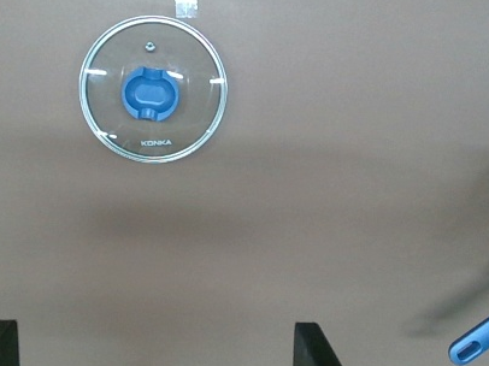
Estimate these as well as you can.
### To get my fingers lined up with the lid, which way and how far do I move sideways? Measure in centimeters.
2.7 cm left.

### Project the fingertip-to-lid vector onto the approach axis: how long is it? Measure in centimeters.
Approx. 34.7 cm.

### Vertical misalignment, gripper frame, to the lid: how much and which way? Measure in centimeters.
9.8 cm up.

